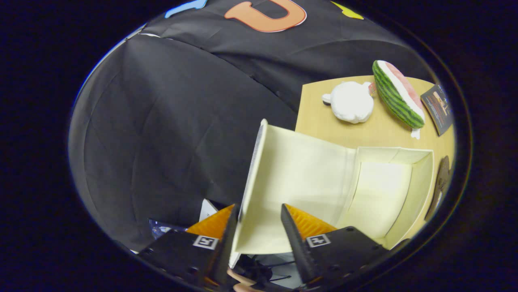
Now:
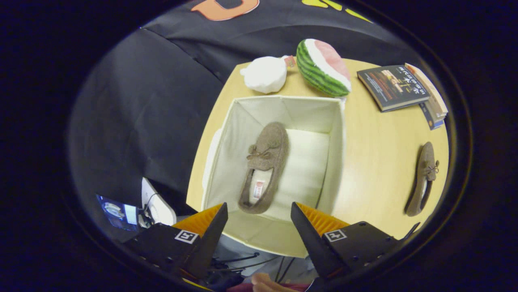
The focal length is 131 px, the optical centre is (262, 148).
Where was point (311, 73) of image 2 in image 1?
[399, 106]
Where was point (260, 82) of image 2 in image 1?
[354, 115]
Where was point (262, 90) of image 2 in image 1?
[353, 121]
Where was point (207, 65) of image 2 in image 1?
[266, 85]
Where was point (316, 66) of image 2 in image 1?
[403, 101]
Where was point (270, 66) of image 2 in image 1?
[361, 96]
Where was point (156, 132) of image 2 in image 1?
[220, 157]
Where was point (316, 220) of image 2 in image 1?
on the gripper
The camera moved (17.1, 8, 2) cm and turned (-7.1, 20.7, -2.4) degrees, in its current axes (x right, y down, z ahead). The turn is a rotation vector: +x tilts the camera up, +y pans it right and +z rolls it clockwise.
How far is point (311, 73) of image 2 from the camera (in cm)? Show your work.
Same point in image 1: (399, 106)
Lens distortion: too large to triangulate
Estimated depth: about 27.0 cm
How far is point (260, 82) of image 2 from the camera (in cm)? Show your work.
Same point in image 1: (354, 115)
Lens distortion: too large to triangulate
Estimated depth: about 34.6 cm
